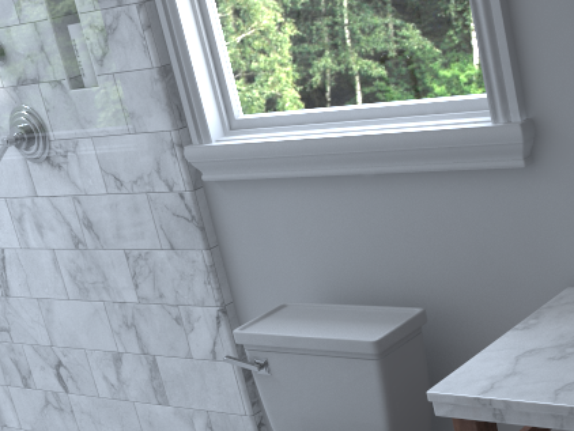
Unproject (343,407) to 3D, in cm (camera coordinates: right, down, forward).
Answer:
(13, 44, 273)

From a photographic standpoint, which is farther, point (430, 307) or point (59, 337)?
point (59, 337)

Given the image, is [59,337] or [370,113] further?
[59,337]

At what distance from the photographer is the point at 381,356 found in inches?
103

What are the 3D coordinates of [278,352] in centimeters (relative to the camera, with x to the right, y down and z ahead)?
(-2, 32, 282)

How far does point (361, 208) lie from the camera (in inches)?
113

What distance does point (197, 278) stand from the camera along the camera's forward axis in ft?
18.9

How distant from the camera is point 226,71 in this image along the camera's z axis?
308cm

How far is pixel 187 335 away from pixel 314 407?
2.94m

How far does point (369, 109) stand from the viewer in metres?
2.80

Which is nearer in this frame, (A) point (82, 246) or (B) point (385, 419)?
(B) point (385, 419)

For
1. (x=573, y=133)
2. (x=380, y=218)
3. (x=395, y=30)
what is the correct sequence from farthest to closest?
1. (x=395, y=30)
2. (x=380, y=218)
3. (x=573, y=133)

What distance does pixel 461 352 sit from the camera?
2.80 metres

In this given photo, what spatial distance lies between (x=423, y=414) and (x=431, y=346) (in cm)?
18

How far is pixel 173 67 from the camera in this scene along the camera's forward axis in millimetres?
3095

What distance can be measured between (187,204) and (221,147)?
0.24m

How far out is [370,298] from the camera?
9.64 ft

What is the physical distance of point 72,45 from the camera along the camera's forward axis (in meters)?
6.04

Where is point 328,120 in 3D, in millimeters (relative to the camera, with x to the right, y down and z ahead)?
(100, -225, 2896)

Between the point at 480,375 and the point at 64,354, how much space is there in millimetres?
3710

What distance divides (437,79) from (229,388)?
928 centimetres

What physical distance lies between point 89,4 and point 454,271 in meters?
3.77

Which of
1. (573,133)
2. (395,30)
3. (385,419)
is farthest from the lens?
(395,30)
